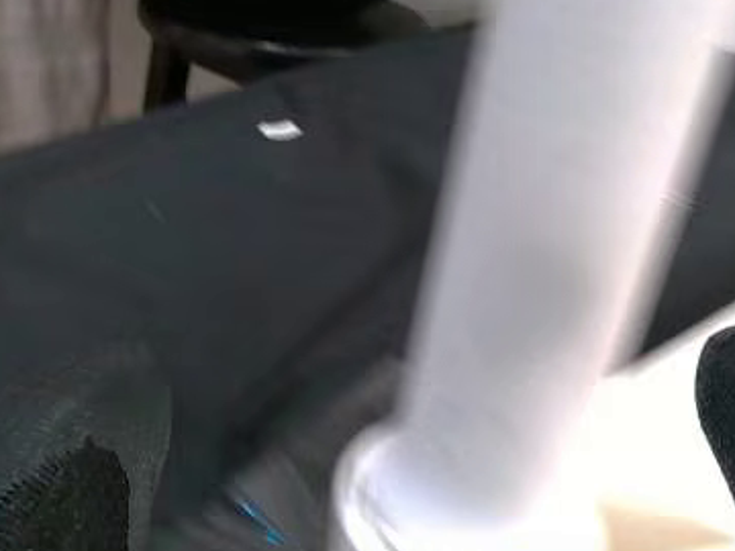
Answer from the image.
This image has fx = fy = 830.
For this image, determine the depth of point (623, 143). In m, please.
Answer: 0.130m
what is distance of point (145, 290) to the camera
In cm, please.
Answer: 30.6cm
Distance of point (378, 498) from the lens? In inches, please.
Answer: 7.0in
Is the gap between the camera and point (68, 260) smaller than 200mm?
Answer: no
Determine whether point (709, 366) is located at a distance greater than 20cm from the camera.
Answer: no
